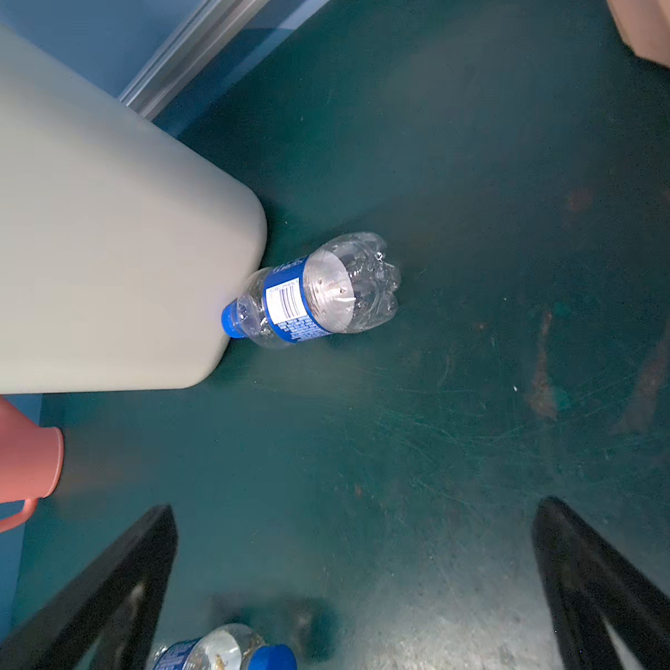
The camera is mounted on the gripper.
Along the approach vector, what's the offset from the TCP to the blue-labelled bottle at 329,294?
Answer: That'd be 15.5 cm.
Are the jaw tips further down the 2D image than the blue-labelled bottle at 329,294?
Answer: Yes.
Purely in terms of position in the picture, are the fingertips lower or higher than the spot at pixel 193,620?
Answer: In the picture, the fingertips appear higher than the spot at pixel 193,620.
